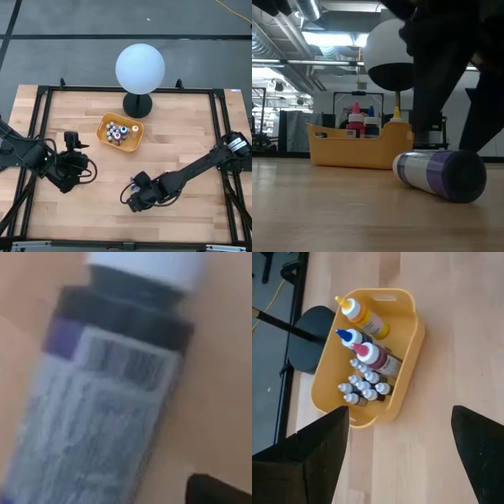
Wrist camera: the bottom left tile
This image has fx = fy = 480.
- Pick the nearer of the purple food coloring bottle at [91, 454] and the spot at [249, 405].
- the purple food coloring bottle at [91, 454]
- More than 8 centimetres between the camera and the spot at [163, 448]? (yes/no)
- yes
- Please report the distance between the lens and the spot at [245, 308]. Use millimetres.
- 135 millimetres
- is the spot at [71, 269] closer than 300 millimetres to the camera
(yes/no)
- yes
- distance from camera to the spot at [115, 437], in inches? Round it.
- 4 inches
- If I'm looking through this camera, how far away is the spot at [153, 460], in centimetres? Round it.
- 14 centimetres
